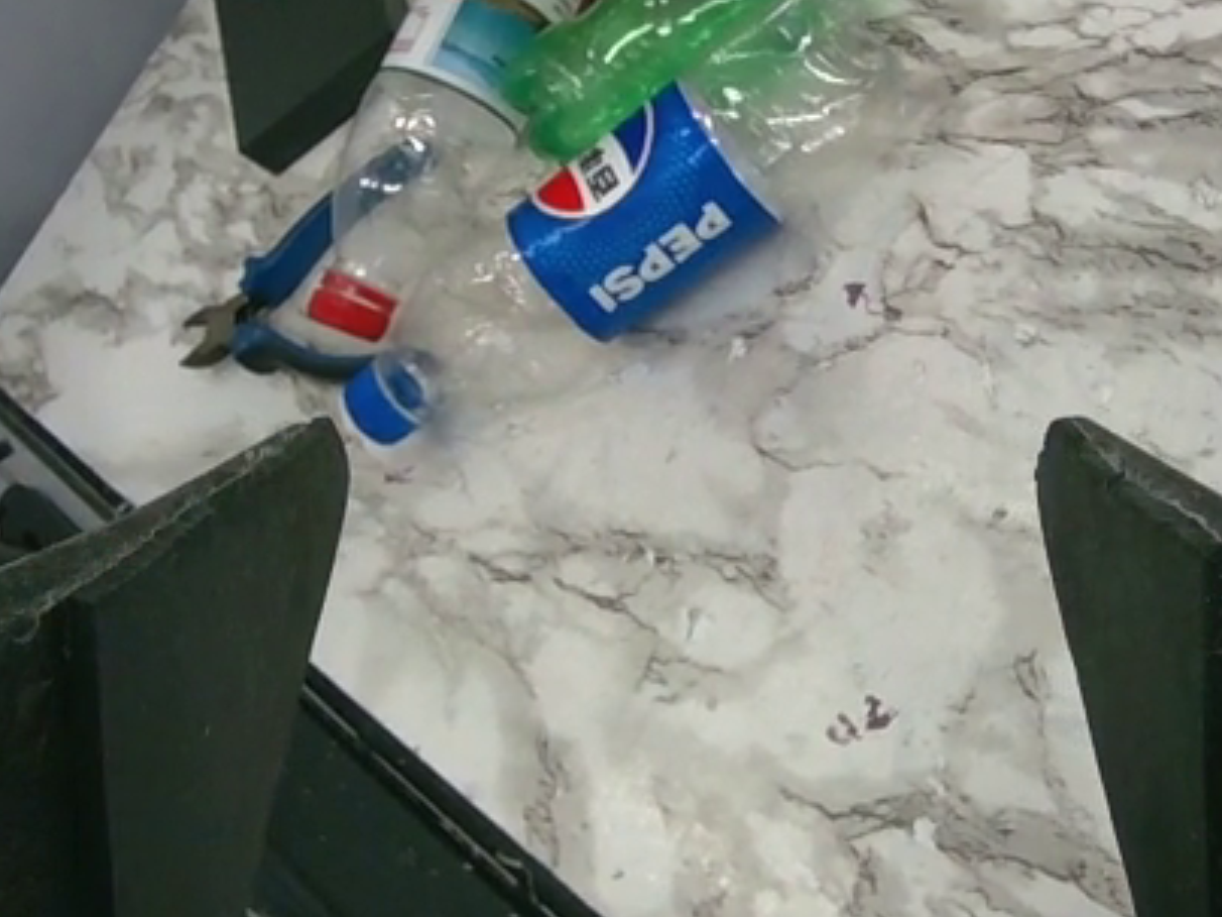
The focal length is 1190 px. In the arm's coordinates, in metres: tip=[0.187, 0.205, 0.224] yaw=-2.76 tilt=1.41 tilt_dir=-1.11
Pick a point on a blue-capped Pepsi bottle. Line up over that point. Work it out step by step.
Blue-capped Pepsi bottle: pixel (512, 325)
Going straight down, the gripper lands at: (1089, 718)
Gap right in the picture ≈ -0.198 m
Gap up in the picture ≈ 0.165 m
Picture right, in the arm's axes = (cos(yaw), sin(yaw)) = (cos(-2.76), sin(-2.76)) = (-0.928, -0.372)
Picture up, in the arm's axes = (-sin(yaw), cos(yaw)) = (0.372, -0.928)
Move = gap right × picture right + gap up × picture up = -0.198 × (-0.928, -0.372) + 0.165 × (0.372, -0.928) = (0.245, -0.079) m
New position = tip + move = (0.187, 0.205) + (0.245, -0.079) = (0.432, 0.126) m
Length of the move = √(0.245² + (-0.079)²) = 0.257 m
Lined up to begin with (within 0.02 m)? 0.257 ≥ 0.02, so no
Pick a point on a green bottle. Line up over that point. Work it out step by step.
Green bottle: pixel (597, 68)
Going straight down, the gripper lands at: (1089, 718)
Gap right in the picture ≈ -0.127 m
Gap up in the picture ≈ 0.228 m
Picture right, in the arm's axes = (cos(yaw), sin(yaw)) = (cos(-2.76), sin(-2.76)) = (-0.928, -0.372)
Picture up, in the arm's axes = (-sin(yaw), cos(yaw)) = (0.372, -0.928)
Move = gap right × picture right + gap up × picture up = -0.127 × (-0.928, -0.372) + 0.228 × (0.372, -0.928) = (0.203, -0.164) m
New position = tip + move = (0.187, 0.205) + (0.203, -0.164) = (0.390, 0.041) m
Length of the move = √(0.203² + (-0.164)²) = 0.261 m
Lined up to begin with (within 0.02 m)? 0.261 ≥ 0.02, so no
